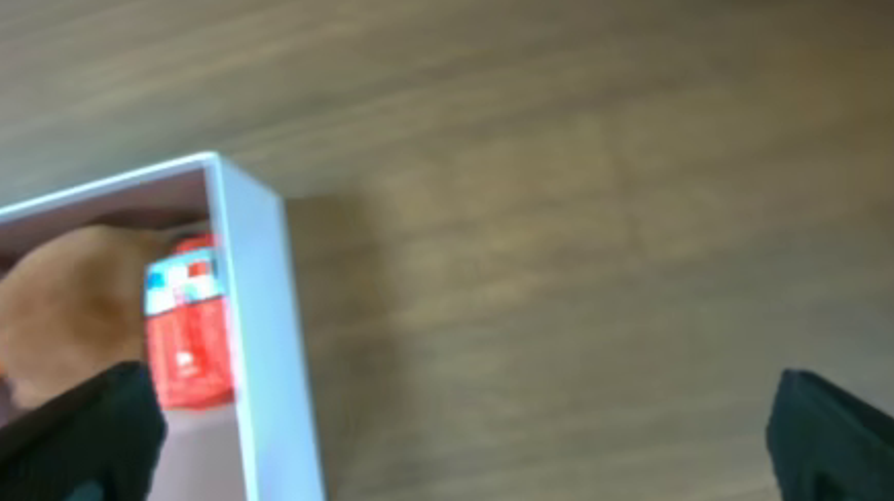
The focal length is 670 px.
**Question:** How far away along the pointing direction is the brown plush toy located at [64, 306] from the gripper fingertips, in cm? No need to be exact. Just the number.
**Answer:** 20

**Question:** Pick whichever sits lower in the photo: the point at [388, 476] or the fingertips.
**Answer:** the point at [388, 476]

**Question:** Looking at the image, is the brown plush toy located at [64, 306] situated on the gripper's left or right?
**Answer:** left

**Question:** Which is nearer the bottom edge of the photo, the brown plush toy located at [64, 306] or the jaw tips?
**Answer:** the jaw tips

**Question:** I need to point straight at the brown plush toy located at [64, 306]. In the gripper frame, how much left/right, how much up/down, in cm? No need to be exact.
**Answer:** left by 21 / down by 14

